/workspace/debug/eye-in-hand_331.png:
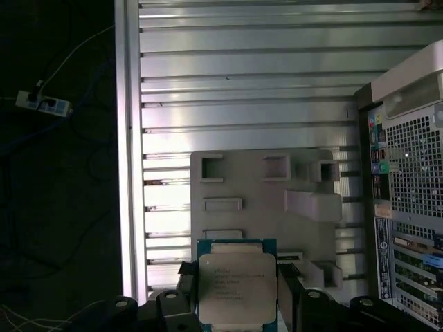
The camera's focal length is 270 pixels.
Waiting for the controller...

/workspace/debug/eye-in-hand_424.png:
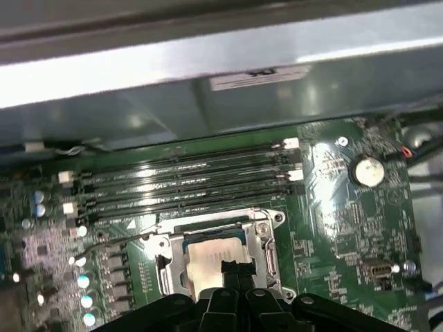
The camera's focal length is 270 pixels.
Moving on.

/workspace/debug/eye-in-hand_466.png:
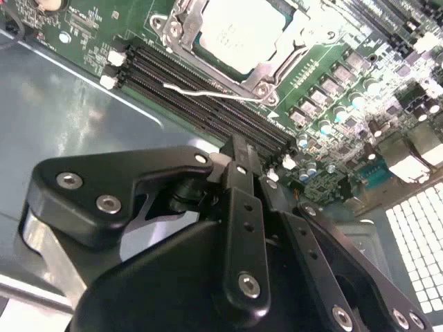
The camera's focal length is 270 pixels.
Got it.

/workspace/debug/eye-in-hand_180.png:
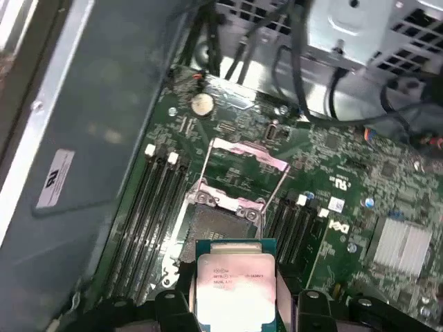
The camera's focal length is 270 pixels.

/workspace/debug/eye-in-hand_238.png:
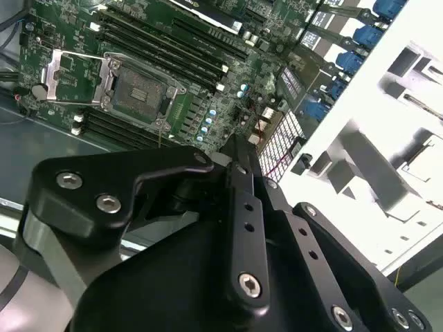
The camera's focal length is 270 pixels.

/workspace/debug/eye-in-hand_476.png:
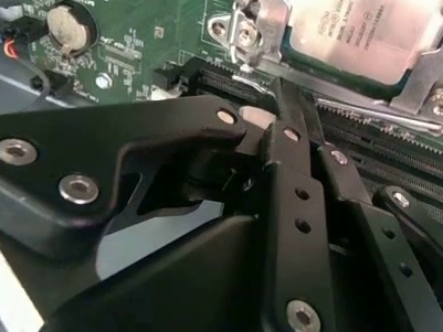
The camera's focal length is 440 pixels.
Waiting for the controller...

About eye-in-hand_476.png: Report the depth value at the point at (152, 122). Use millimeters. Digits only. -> 95
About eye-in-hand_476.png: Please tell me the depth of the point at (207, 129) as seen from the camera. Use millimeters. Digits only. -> 104
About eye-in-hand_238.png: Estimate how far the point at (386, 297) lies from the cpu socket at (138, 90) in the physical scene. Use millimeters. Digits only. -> 325
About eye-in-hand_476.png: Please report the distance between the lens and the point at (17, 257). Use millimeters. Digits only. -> 70
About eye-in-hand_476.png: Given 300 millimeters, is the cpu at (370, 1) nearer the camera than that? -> Yes
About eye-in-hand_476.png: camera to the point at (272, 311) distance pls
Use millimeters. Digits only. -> 63
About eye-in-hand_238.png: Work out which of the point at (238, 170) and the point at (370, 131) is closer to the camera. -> point at (238, 170)
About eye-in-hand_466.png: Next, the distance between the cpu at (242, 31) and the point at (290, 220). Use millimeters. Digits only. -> 125
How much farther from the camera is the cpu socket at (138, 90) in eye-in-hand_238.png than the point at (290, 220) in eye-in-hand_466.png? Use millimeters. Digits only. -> 241
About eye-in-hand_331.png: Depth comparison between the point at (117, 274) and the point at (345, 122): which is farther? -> point at (117, 274)
